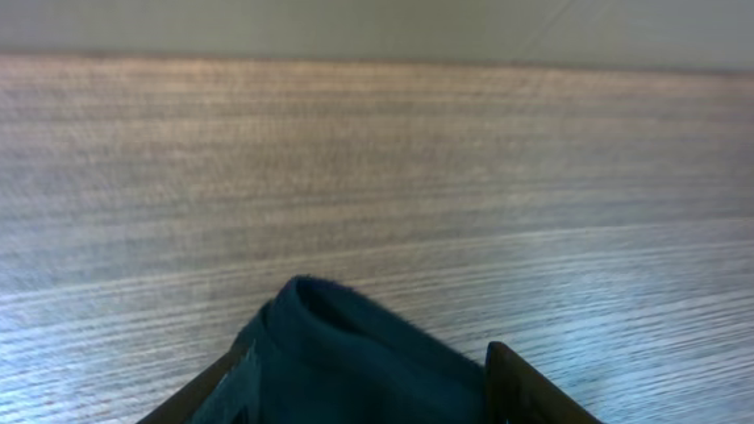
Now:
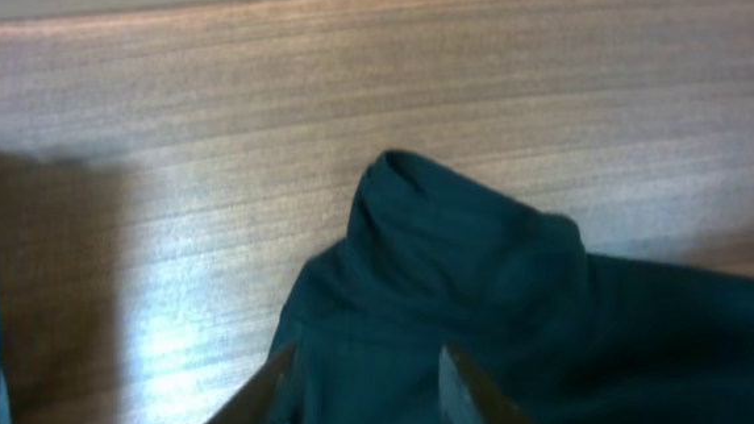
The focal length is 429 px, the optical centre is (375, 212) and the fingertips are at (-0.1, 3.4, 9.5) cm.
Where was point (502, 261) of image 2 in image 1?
out of view
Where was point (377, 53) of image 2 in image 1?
[307, 154]
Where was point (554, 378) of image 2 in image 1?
out of view
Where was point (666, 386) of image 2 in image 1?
out of view
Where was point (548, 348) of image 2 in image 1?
out of view
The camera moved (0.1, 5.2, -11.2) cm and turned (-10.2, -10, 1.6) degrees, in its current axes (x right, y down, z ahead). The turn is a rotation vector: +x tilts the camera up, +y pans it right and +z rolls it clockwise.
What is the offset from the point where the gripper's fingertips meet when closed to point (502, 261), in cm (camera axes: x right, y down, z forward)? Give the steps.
In image 1: out of view, so can't triangulate
Depth ≈ 25.8 cm
Right of the camera = (x - centre x) * depth / focal length = (502 - 375) * 25.8 / 429 = 7.6 cm
Down from the camera = (y - centre y) * depth / focal length = (261 - 212) * 25.8 / 429 = 2.9 cm
Offset = (right, down, depth) - fingertips = (7.6, 2.9, 25.8) - (-0.1, 3.4, 9.5) = (7.7, -0.5, 16.3) cm
If I closed now, would that point be between the fingertips? no
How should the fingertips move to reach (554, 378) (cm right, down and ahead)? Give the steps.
In image 1: out of view, so can't triangulate
Depth ≈ 25.1 cm
Right of the camera ≈ 10.6 cm
Down from the camera ≈ 9.8 cm
Offset = (right, down, depth) - fingertips = (10.6, 9.8, 25.1) - (-0.1, 3.4, 9.5) = (10.7, 6.4, 15.6) cm
If I closed now, would that point be between the fingertips? no
